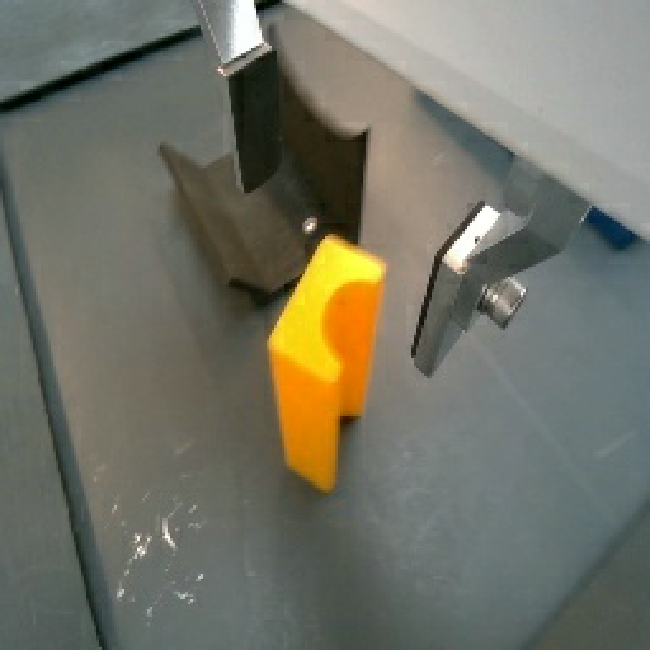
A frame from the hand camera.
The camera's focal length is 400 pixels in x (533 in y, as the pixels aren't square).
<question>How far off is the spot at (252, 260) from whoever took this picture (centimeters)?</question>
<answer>The spot at (252, 260) sits about 28.5 centimeters away.</answer>
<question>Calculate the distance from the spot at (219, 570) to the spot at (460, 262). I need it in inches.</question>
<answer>I get 6.8 inches.</answer>
